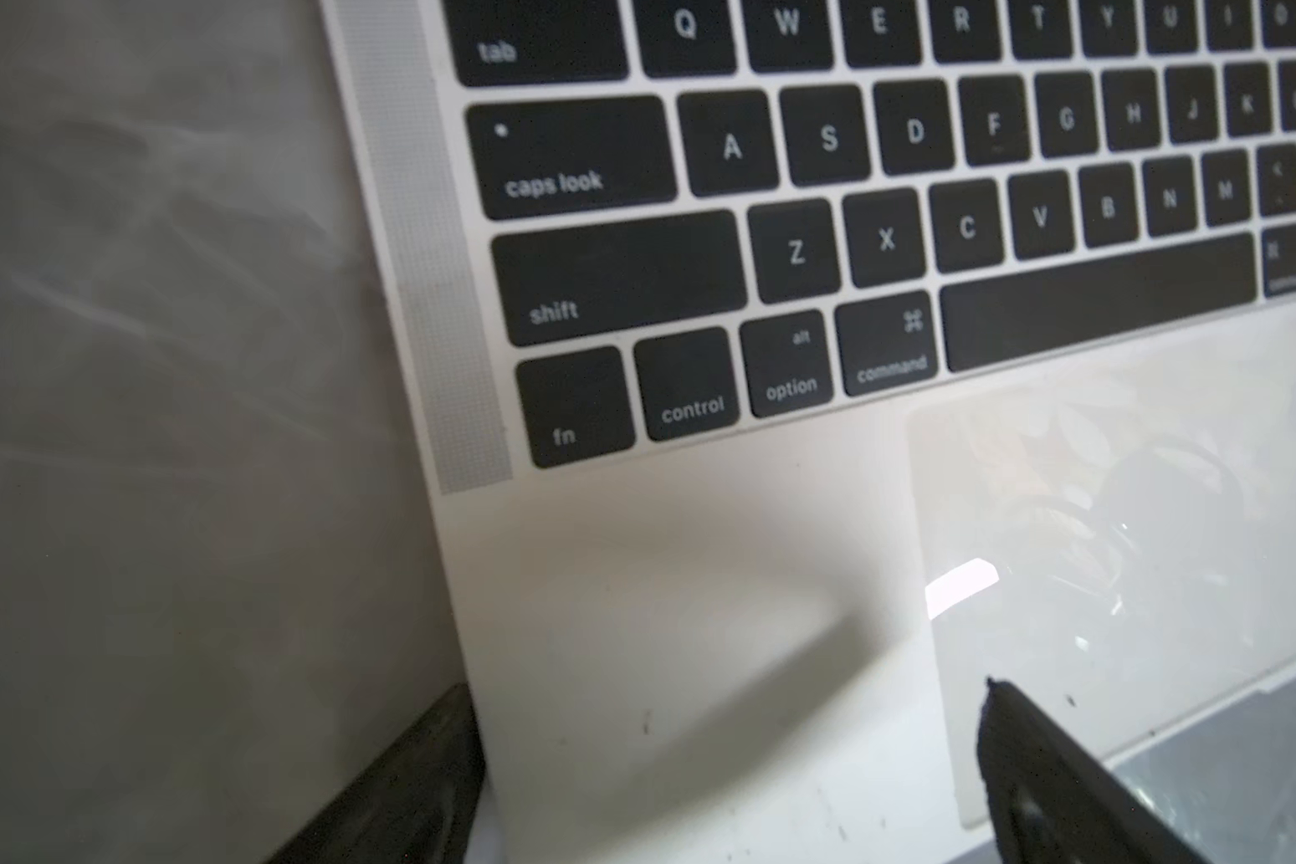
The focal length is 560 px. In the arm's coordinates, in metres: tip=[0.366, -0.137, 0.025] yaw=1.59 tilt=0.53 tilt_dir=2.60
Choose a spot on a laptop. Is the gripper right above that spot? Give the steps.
Laptop: at (949, 279)
Spot straight below the gripper: (720, 699)
Offset right in the picture ≈ 0.045 m
Offset up in the picture ≈ 0.072 m
Picture right, in the arm's axes = (cos(yaw), sin(yaw)) = (cos(1.59), sin(1.59)) = (-0.019, 1.000)
Picture up, in the arm's axes = (-sin(yaw), cos(yaw)) = (-1.000, -0.019)
Move = offset right · picture right + offset up · picture up = 0.045 · (-0.019, 1.000) + 0.072 · (-1.000, -0.019) = (-0.073, 0.044) m
New position = tip + move = (0.366, -0.137) + (-0.073, 0.044) = (0.293, -0.093) m
Length of the move = √((-0.073)² + 0.044²) = 0.085 m
Lined up (within 0.02 m)? 0.085 ≥ 0.02, so no
